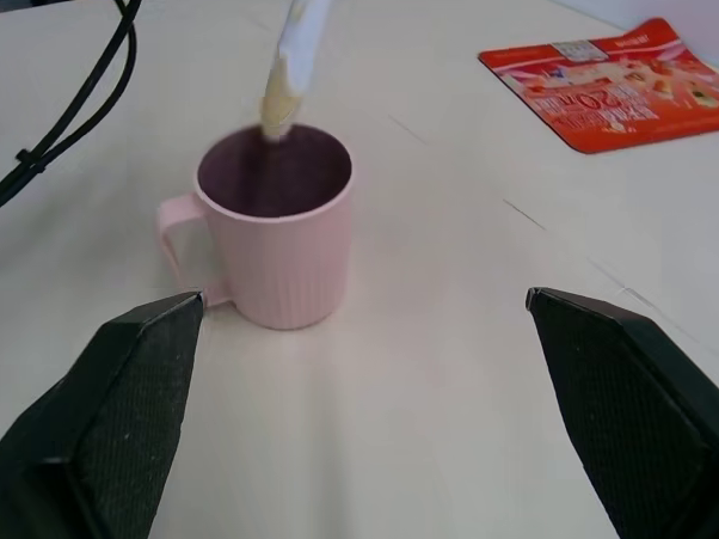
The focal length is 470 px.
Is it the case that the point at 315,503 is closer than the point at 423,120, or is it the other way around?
the point at 315,503

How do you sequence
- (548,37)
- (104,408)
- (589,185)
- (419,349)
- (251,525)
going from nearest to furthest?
(104,408) → (251,525) → (419,349) → (589,185) → (548,37)

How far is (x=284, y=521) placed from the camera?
0.22 m

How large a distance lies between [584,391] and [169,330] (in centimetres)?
7.3

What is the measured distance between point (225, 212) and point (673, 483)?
7.55 inches

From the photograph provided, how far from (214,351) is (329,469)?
96 millimetres

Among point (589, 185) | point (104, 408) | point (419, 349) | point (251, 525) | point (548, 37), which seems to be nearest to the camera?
point (104, 408)

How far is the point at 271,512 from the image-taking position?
0.724ft

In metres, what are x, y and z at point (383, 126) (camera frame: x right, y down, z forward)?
(0.023, -0.136, 0.446)

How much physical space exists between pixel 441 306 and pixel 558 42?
18.14 inches

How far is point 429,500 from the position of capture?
0.745 feet

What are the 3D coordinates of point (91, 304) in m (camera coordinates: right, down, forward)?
(-0.170, 0.022, 0.293)

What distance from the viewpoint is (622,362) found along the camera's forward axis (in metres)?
0.07

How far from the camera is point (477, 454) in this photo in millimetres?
242

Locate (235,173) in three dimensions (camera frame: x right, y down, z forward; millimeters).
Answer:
(-64, -49, 241)

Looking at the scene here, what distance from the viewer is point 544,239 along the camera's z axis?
0.35m

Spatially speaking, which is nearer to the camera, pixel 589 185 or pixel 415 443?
pixel 415 443

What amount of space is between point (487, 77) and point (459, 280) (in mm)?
305

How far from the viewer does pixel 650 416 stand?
0.07 meters

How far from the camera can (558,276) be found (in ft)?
1.08

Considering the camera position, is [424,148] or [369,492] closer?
[369,492]

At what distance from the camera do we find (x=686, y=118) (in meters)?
0.48

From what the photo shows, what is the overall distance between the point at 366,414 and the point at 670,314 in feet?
0.70
